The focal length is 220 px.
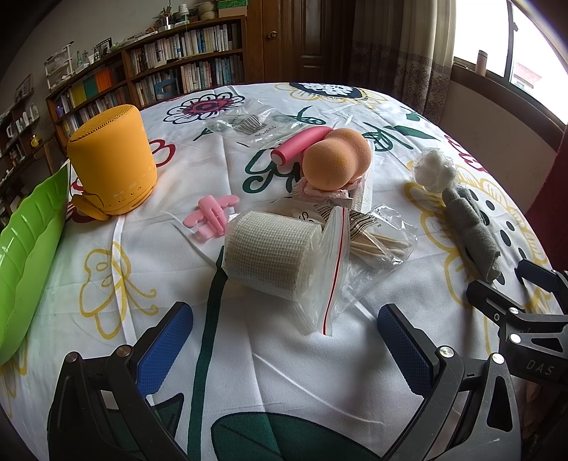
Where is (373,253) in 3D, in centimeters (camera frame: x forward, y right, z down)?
(12.2, 5.2, 0.8)

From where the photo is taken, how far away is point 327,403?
0.262 ft

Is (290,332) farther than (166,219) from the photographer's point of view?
No

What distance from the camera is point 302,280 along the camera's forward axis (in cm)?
9.0

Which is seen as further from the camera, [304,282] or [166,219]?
[166,219]

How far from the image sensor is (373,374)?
8.8 cm

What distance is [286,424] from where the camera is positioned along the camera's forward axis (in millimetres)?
73

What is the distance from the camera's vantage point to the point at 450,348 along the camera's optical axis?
6.0cm

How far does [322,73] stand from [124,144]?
1827 millimetres

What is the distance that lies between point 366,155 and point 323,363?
0.13m

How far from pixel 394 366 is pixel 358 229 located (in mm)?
78

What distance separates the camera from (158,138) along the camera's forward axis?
23.6cm

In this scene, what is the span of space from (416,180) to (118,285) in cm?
25.2

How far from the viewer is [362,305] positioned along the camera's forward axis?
11.2 centimetres

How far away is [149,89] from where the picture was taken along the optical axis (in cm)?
101.1

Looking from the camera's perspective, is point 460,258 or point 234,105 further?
point 234,105

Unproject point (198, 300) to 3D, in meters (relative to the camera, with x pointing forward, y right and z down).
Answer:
(0.112, -0.048, 0.034)

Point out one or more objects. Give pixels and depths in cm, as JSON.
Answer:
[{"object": "pink foam roller", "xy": [298, 142], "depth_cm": 16.8}]
